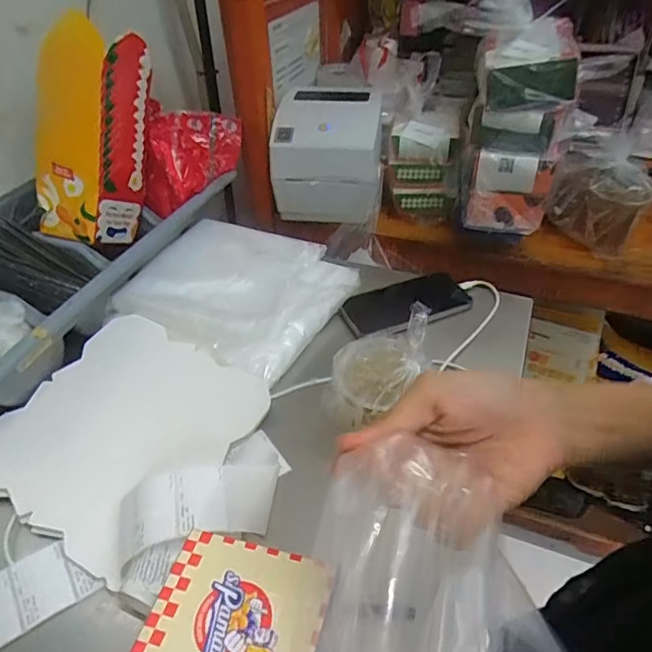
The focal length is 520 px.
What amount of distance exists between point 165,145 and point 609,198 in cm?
65.9

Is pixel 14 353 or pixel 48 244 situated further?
pixel 48 244

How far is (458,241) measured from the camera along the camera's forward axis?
0.840 metres

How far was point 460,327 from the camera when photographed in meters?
0.697

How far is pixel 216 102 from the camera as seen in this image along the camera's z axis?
3.784ft

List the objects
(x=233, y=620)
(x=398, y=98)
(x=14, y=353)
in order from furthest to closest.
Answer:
1. (x=398, y=98)
2. (x=14, y=353)
3. (x=233, y=620)

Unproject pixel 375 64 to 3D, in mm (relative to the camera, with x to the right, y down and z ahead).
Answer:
(97, -514, 1017)

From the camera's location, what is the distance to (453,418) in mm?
267

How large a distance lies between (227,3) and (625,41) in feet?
2.724

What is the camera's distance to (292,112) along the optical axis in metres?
0.873

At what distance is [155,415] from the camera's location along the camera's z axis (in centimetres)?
58.1

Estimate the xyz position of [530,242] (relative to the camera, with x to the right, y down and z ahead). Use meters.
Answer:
(0.322, -0.131, 0.814)

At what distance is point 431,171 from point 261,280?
1.262ft

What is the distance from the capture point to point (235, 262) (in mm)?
721

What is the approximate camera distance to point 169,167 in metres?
0.776

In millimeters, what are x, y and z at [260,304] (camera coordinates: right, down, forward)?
(-84, -28, 662)

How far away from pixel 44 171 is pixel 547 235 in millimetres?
747

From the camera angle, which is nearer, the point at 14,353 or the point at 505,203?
the point at 14,353

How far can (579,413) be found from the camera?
0.294 meters

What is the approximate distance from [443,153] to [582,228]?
25.0 centimetres

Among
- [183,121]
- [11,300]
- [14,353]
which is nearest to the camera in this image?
[14,353]

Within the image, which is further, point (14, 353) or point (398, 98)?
point (398, 98)

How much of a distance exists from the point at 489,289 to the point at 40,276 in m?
0.611
